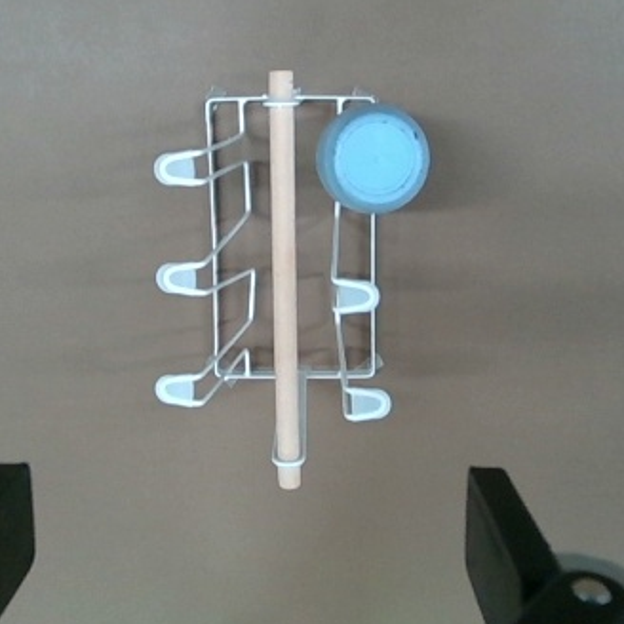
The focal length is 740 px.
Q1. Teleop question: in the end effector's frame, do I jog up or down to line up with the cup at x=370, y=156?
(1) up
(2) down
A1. 1

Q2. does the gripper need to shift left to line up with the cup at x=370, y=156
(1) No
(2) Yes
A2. 1

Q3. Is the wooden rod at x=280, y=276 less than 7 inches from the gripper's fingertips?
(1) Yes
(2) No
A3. 2

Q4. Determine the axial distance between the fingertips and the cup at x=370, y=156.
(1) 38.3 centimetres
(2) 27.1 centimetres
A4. 2

